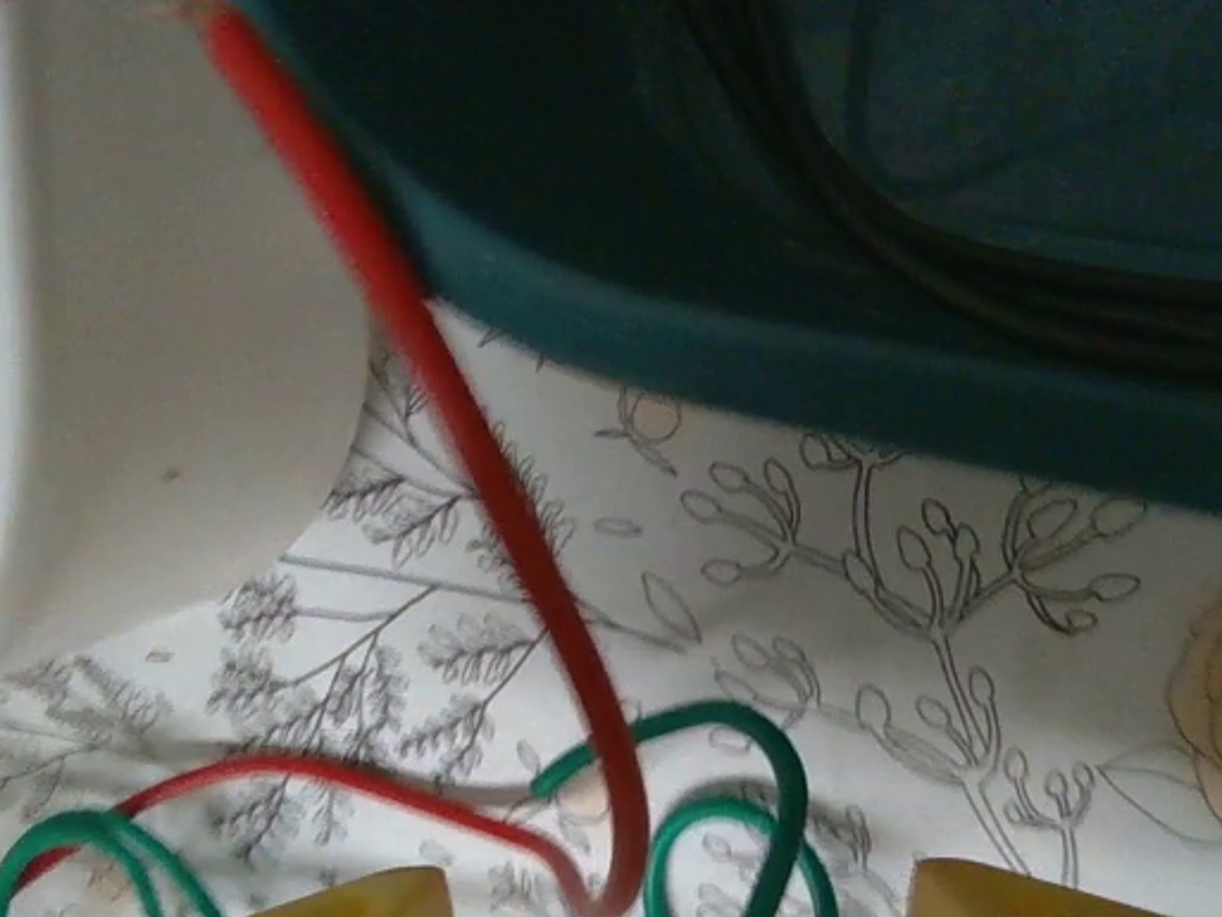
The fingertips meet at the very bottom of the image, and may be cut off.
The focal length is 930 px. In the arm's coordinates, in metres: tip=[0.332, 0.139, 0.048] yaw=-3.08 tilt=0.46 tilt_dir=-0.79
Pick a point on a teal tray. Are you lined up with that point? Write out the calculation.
Teal tray: pixel (546, 141)
Going straight down, the gripper lands at: (759, 796)
Gap right in the picture ≈ -0.008 m
Gap up in the picture ≈ 0.074 m
Picture right, in the arm's axes = (cos(yaw), sin(yaw)) = (cos(-3.08), sin(-3.08)) = (-0.998, -0.062)
Picture up, in the arm's axes = (-sin(yaw), cos(yaw)) = (0.062, -0.998)
Move = gap right × picture right + gap up × picture up = -0.008 × (-0.998, -0.062) + 0.074 × (0.062, -0.998) = (0.013, -0.073) m
Goal = tip + move = (0.332, 0.139) + (0.013, -0.073) = (0.345, 0.066) m
Length of the move = √(0.013² + (-0.073)²) = 0.074 m
Lined up (within 0.02 m)? 0.074 ≥ 0.02, so no
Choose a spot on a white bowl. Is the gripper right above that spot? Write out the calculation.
White bowl: pixel (136, 332)
Going straight down, the gripper lands at: (759, 796)
Gap right in the picture ≈ -0.043 m
Gap up in the picture ≈ 0.058 m
Picture right, in the arm's axes = (cos(yaw), sin(yaw)) = (cos(-3.08), sin(-3.08)) = (-0.998, -0.062)
Picture up, in the arm's axes = (-sin(yaw), cos(yaw)) = (0.062, -0.998)
Move = gap right × picture right + gap up × picture up = -0.043 × (-0.998, -0.062) + 0.058 × (0.062, -0.998) = (0.047, -0.055) m
Goal = tip + move = (0.332, 0.139) + (0.047, -0.055) = (0.379, 0.084) m
Length of the move = √(0.047² + (-0.055)²) = 0.072 m
Lined up (within 0.02 m)? 0.072 ≥ 0.02, so no
